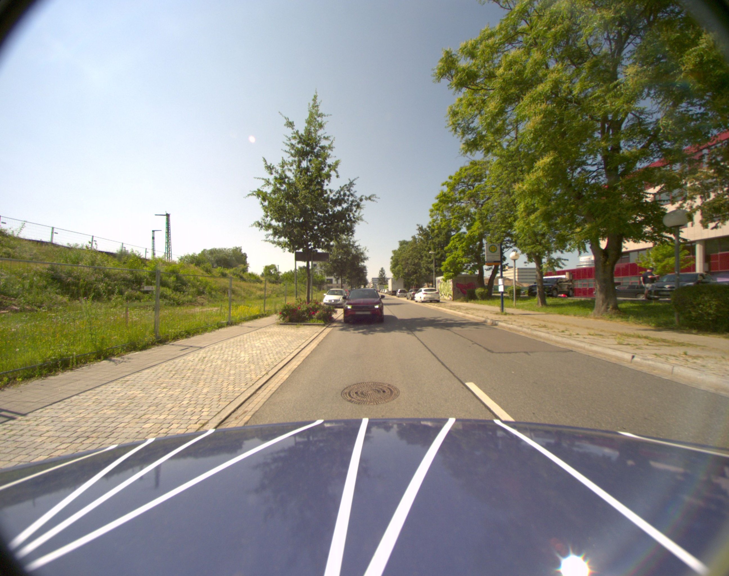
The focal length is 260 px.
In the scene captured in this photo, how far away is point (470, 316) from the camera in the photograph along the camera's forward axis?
1244 centimetres

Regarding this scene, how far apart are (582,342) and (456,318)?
264 inches

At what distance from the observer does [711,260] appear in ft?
98.9

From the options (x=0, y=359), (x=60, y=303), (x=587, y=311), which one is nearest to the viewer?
(x=0, y=359)

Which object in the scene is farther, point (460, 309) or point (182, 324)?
point (460, 309)

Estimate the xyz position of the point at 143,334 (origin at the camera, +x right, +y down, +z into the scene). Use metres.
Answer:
(-6.28, 1.23, 7.23)

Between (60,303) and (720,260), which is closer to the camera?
(60,303)

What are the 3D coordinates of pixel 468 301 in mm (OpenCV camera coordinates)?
(9923, 1020, 24827)

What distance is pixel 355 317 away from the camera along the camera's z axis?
10940 millimetres

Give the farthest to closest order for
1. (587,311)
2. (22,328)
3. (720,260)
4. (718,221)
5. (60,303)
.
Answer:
(720,260) > (60,303) > (587,311) > (22,328) > (718,221)

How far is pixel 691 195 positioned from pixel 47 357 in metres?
13.6

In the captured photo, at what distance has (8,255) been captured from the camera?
1693 cm

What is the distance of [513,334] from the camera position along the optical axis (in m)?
8.40

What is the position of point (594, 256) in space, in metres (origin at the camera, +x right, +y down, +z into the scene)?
(9.01, -1.37, 10.10)

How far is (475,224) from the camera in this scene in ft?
70.0

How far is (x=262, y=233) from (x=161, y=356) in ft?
21.4

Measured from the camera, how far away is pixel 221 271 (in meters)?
48.1

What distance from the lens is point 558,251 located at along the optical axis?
40.2 ft

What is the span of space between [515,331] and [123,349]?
429 inches

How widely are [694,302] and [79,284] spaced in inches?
1044

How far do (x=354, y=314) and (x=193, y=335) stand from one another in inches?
228

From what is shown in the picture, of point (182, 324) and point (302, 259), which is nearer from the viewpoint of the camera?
point (182, 324)

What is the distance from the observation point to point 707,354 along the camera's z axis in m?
5.35
